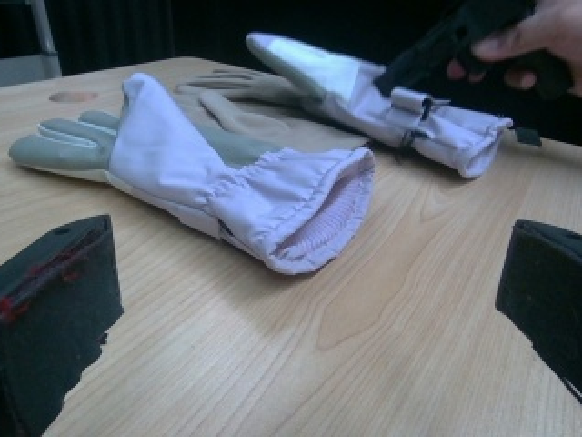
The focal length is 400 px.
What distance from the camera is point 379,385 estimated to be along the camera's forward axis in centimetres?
15.1

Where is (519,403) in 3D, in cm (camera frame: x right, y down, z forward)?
(8.5, 6.9, 15.0)

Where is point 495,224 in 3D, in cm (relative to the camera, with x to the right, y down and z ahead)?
(13.0, 0.4, 25.7)

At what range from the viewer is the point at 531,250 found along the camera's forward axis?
84mm

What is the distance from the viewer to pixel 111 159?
24.1 centimetres

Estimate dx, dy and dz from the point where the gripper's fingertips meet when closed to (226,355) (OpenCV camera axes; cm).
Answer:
(-3.0, 4.7, 4.2)

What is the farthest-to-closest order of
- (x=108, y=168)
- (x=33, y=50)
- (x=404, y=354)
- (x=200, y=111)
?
(x=33, y=50) → (x=200, y=111) → (x=108, y=168) → (x=404, y=354)

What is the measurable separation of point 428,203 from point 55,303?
25.0cm

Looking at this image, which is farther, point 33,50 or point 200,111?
point 33,50

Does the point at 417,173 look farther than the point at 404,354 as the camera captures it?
Yes

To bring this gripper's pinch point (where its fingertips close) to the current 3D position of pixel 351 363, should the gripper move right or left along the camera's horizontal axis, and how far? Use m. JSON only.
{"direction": "right", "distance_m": 0.020}

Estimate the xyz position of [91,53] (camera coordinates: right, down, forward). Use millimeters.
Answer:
(-520, -430, 1000)

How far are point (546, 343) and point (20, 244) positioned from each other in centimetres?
23.0

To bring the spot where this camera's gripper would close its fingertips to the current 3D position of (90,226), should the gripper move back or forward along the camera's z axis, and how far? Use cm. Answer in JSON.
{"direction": "back", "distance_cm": 3.4}

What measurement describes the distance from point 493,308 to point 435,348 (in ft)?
0.144

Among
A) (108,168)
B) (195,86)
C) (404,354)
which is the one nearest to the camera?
(404,354)

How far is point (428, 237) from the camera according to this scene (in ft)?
0.785

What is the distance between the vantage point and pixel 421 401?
0.482 ft

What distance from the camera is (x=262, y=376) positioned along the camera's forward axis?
150mm

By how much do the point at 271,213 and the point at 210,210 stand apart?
3.4 centimetres

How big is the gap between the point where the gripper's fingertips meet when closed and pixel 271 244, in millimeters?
65

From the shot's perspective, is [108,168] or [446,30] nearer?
[108,168]

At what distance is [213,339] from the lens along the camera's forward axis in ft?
0.531

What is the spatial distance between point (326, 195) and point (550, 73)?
0.231 meters

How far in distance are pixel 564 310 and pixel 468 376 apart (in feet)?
0.312

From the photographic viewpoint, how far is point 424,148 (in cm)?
31.2

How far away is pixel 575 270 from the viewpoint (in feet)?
0.242
